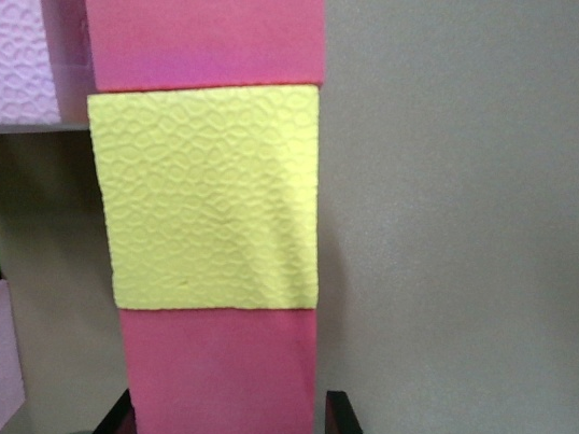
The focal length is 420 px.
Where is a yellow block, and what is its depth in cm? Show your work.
Position in the image: (207, 198)
Opposite edges: (203, 89), (203, 307)
Size in the image = 307 − 89 = 218 px
Physical size ≈ 5.9 cm
Depth = focal length × physical size ÷ size in the image = 420 × 5.9 ÷ 218 = 11.4 cm
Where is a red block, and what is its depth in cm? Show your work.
Position in the image: (222, 389)
Opposite edges: (129, 390), (314, 393)
Size in the image = √((314 − 129)² + (393 − 390)²) = 185 px
Physical size ≈ 6.0 cm
Depth = focal length × physical size ÷ size in the image = 420 × 6.0 ÷ 185 = 13.6 cm
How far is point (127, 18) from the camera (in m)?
0.104
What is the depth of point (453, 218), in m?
0.170
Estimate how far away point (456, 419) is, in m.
0.194
